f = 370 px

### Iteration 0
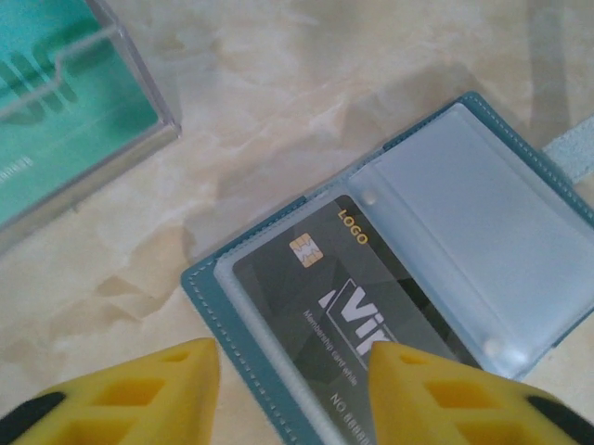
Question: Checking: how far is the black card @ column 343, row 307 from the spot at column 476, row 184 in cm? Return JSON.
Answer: {"value_cm": 7.8}


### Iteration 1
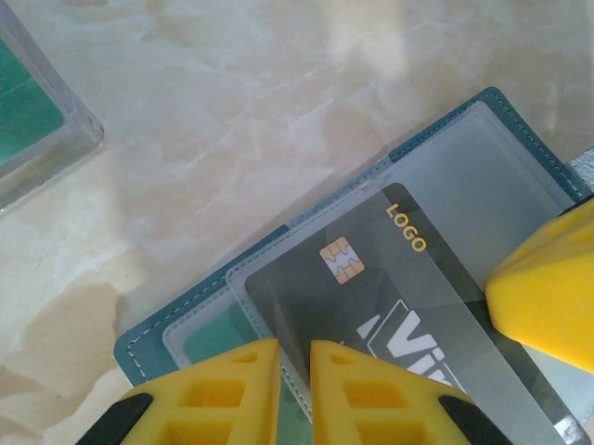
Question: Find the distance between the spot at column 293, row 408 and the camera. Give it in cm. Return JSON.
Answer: {"value_cm": 9.7}

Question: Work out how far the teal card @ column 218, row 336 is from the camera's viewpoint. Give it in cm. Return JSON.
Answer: {"value_cm": 9.8}


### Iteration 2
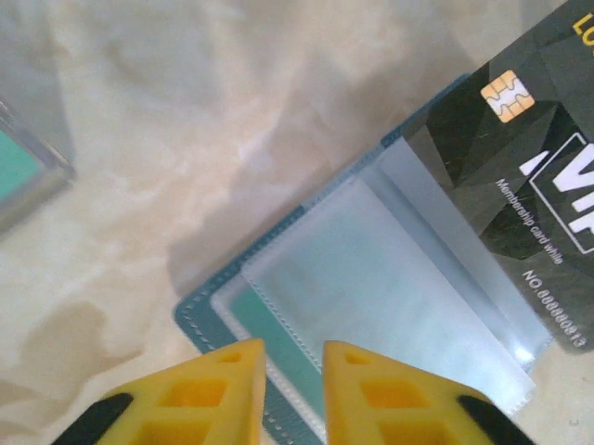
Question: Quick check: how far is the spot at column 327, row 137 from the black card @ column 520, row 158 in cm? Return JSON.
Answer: {"value_cm": 7.1}

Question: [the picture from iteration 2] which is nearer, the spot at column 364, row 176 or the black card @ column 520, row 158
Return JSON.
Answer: {"value": "black card @ column 520, row 158"}

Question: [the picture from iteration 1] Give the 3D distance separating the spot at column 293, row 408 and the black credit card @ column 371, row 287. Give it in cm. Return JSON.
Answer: {"value_cm": 3.9}

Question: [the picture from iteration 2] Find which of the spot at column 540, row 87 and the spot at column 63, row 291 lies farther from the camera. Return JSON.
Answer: {"value": "spot at column 63, row 291"}

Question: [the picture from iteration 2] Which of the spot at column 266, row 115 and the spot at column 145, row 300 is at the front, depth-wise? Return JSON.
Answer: {"value": "spot at column 145, row 300"}

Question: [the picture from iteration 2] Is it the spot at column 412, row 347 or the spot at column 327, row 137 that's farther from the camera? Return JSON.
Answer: {"value": "spot at column 327, row 137"}

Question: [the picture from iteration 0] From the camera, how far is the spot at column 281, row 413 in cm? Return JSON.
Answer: {"value_cm": 11.9}

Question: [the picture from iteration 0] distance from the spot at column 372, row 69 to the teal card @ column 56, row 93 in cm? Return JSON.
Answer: {"value_cm": 13.7}

